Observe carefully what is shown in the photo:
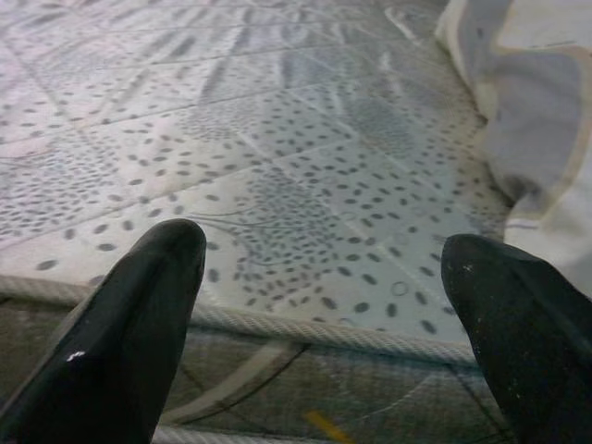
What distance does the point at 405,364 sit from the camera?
178 mm

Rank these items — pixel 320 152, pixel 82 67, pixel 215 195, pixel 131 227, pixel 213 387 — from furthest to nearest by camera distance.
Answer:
pixel 82 67 > pixel 320 152 > pixel 215 195 > pixel 131 227 > pixel 213 387

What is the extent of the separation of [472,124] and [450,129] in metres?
0.037

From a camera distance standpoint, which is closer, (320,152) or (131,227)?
(131,227)

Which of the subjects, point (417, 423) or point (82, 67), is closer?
point (417, 423)

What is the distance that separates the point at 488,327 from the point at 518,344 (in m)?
0.010

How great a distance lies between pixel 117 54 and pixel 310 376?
14.87 inches

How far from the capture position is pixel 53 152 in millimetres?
247

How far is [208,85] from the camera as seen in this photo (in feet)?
1.181

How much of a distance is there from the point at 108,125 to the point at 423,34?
57.9 cm

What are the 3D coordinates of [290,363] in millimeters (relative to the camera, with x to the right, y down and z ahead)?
(-5, 66, 175)

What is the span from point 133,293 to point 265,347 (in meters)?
0.119

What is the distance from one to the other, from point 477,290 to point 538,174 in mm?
229

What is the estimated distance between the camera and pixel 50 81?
0.320 m

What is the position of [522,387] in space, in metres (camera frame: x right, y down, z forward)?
(0.041, 0.031, 0.069)

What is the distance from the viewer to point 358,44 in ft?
1.796

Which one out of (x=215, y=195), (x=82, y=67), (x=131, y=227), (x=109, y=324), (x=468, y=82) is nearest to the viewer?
(x=109, y=324)

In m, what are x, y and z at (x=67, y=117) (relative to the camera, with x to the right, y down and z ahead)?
(-0.176, -0.079, 0.281)

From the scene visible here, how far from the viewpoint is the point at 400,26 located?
26.60 inches

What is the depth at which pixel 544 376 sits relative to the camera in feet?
0.208

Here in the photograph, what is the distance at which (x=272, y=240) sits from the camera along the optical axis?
216mm

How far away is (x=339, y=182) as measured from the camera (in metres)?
0.271

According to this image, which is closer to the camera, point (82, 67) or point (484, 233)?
point (484, 233)
